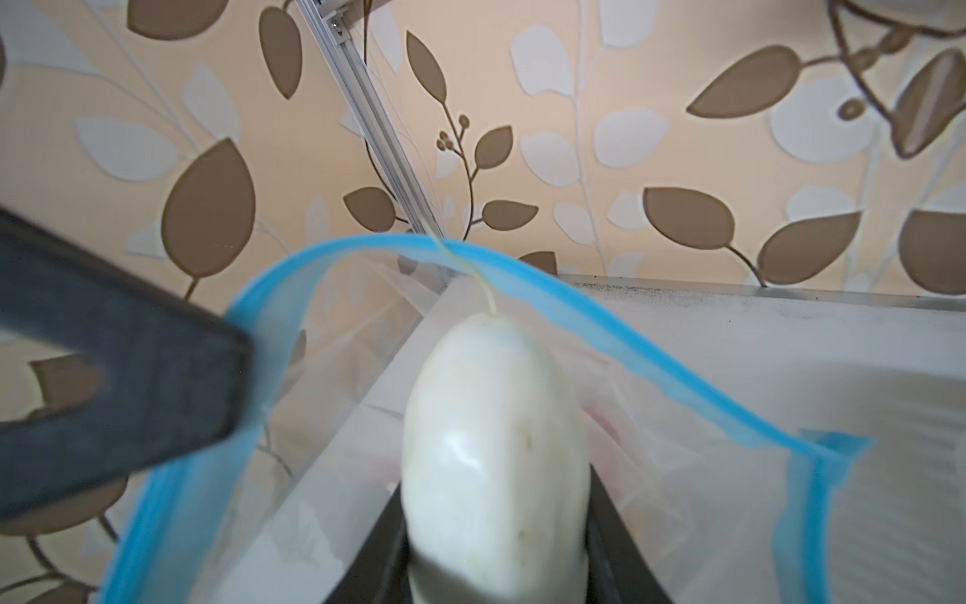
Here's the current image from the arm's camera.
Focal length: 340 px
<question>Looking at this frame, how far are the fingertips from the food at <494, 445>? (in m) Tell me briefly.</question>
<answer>I'd put it at 0.034 m.</answer>
